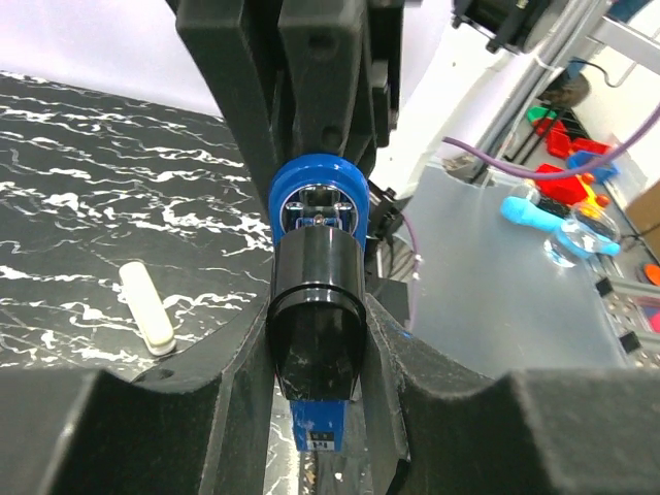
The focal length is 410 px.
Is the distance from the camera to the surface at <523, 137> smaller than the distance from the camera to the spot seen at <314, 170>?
no
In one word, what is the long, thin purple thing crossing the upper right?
Cable
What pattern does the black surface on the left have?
It has a marble-like pattern of jagged white veins.
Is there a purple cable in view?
Yes, a purple cable runs across the right side of the photo.
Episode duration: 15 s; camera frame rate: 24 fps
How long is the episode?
15 seconds
